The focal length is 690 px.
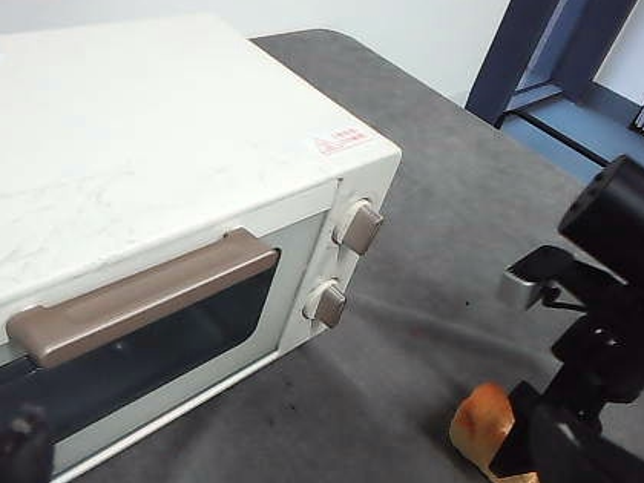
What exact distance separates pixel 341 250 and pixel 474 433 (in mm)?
175

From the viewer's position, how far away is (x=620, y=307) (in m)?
0.428

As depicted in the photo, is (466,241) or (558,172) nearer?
(466,241)

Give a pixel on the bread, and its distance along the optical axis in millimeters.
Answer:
(485, 425), 523 millimeters

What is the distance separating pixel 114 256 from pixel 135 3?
0.625m

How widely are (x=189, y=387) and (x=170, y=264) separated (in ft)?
0.506

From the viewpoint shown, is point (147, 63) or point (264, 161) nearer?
point (264, 161)

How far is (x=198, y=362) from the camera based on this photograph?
0.454 meters

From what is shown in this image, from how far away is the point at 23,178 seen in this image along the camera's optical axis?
333 mm

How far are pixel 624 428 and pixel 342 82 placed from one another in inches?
24.28

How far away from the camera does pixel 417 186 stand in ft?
2.814

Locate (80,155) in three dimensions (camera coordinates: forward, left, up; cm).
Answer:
(36.0, 12.6, 4.5)

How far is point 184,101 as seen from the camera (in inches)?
17.08

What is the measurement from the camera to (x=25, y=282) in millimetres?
284

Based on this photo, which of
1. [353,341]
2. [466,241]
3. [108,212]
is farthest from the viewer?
[466,241]

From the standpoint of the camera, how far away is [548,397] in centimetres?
48.5

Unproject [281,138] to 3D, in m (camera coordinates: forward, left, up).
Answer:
(0.432, 0.025, 0.064)

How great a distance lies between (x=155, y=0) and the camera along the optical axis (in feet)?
2.851
